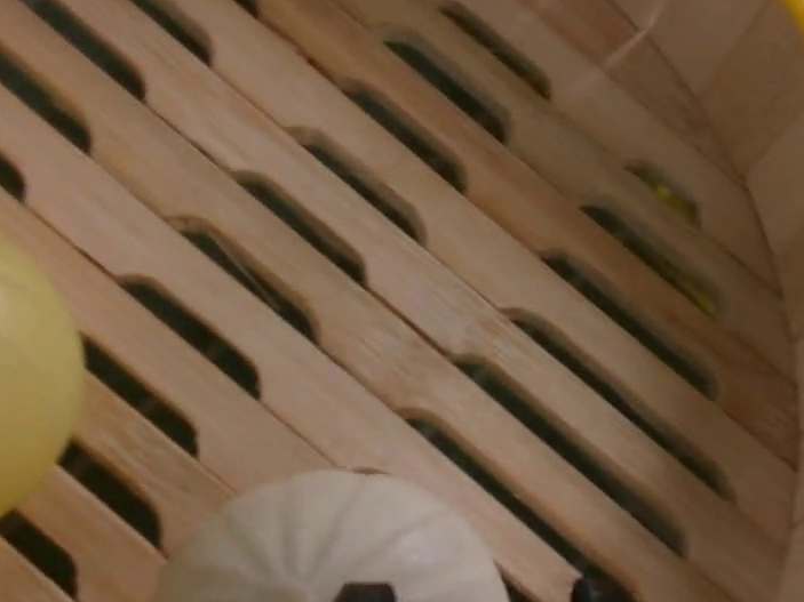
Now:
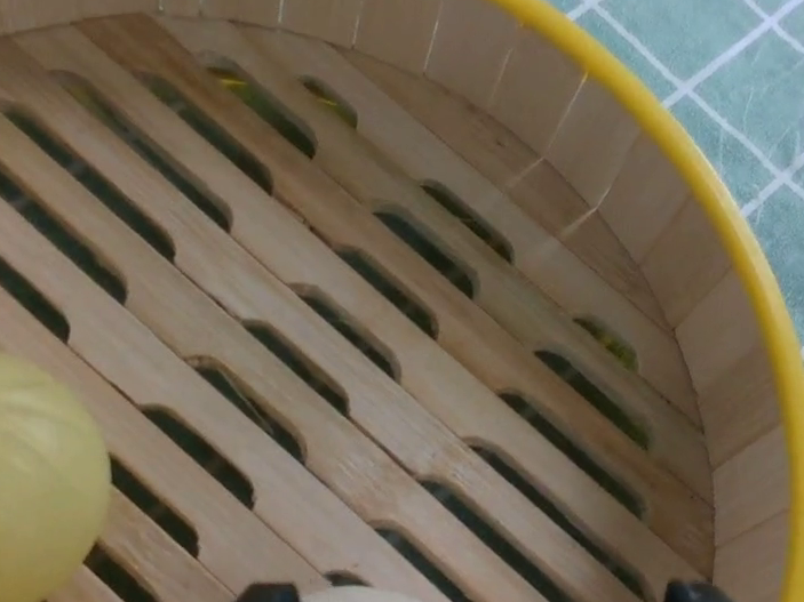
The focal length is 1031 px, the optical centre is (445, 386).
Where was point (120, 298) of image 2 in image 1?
[85, 147]
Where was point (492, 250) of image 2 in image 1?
[525, 85]
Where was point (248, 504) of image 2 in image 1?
[254, 393]
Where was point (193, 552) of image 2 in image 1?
[192, 451]
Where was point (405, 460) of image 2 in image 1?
[436, 338]
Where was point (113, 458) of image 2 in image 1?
[87, 339]
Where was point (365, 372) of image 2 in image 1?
[383, 234]
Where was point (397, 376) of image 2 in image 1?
[421, 238]
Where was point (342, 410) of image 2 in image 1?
[358, 279]
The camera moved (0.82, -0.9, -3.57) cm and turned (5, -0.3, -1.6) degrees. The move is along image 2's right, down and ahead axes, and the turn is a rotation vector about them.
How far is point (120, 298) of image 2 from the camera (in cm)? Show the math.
Same point in image 1: (85, 147)
Lens distortion: small
Without the rotation = (85, 147) rotated by (-5, 0.3, 1.6) degrees = (102, 231)
Shift in y = 231 − 298 = -67 px
Pixels from centre = 231 − 386 = -155 px
Depth = (focal length × move down − pixels from centre × move ahead) ÷ shift = (1031 × (-0.9) − (-155) × (-3.57)) ÷ (-67) = (-927.9 − 553.35) ÷ (-67) = -1481.25 ÷ (-67) = 22.1 cm
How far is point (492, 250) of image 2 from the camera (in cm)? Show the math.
Same point in image 1: (525, 85)
Lens distortion: small
Without the rotation = (525, 85) rotated by (-5, 0.3, 1.6) degrees = (536, 183)
Shift in y = 183 − 250 = -67 px
Pixels from centre = 183 − 386 = -203 px
Depth = (focal length × move down − pixels from centre × move ahead) ÷ shift = (1031 × (-0.9) − (-203) × (-3.57)) ÷ (-67) = (-927.9 − 724.71) ÷ (-67) = -1652.61 ÷ (-67) = 24.7 cm
